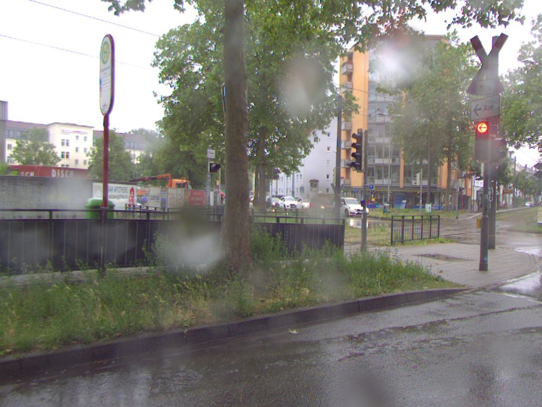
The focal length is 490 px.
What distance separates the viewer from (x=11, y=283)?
21.0 ft

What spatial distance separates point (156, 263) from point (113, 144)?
59835 millimetres

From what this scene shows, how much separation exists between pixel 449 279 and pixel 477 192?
2900 mm

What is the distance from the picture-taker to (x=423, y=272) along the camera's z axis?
8.65 meters

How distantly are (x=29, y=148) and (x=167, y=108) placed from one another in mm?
34156

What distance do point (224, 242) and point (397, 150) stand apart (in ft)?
204

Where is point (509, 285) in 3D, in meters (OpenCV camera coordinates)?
(4.10, 1.36, 8.15)

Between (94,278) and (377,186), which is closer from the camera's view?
(94,278)

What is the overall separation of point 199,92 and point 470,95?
20.8m

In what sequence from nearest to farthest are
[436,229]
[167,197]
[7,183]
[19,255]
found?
1. [19,255]
2. [7,183]
3. [436,229]
4. [167,197]

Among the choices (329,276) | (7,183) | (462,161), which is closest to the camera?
(329,276)

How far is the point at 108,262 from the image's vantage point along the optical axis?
24.4ft

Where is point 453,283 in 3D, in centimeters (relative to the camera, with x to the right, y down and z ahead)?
(307, 129, 801)

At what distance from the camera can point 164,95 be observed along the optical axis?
89.1 feet

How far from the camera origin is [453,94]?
10562mm

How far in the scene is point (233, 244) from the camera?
6962 millimetres

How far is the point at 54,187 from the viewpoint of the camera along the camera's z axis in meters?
18.5

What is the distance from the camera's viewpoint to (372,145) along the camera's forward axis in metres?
66.3

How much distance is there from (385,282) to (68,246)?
4.89 metres

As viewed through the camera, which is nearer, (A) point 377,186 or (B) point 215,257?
(B) point 215,257

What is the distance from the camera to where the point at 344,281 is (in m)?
7.69

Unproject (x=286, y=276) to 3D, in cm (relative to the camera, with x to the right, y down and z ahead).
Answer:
(24, 102, 711)

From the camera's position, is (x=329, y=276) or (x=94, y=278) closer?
(x=94, y=278)
